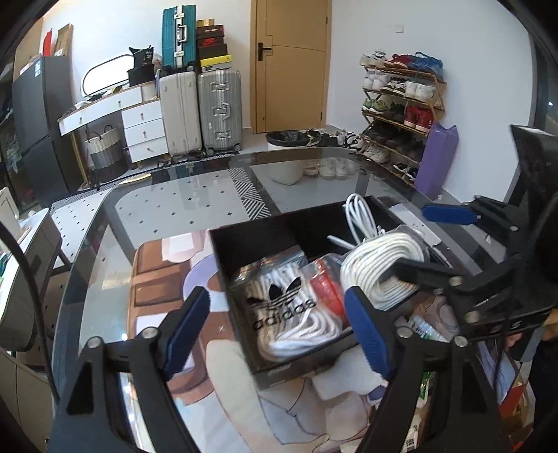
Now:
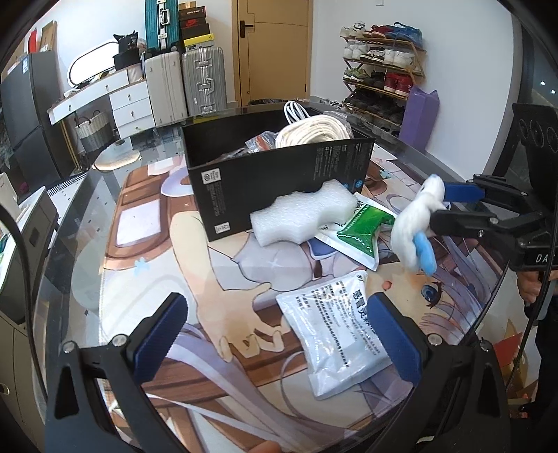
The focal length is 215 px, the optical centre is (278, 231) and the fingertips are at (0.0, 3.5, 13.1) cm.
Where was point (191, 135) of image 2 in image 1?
[225, 237]
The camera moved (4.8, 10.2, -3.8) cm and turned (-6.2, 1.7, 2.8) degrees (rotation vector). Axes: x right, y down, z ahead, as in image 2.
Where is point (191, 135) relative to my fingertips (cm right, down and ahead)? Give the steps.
In image 1: (225, 237)
Lens distortion: too large to triangulate
Depth by eye ≈ 21.4 cm
Right of the camera ≈ -9.9 cm
Down from the camera ≈ -11.1 cm
Offset = (right, down, depth) - fingertips = (-9.9, -11.1, 21.4) - (0.0, 3.5, 13.1) = (-9.9, -14.6, 8.3) cm
Is that point where the fingertips would close? no
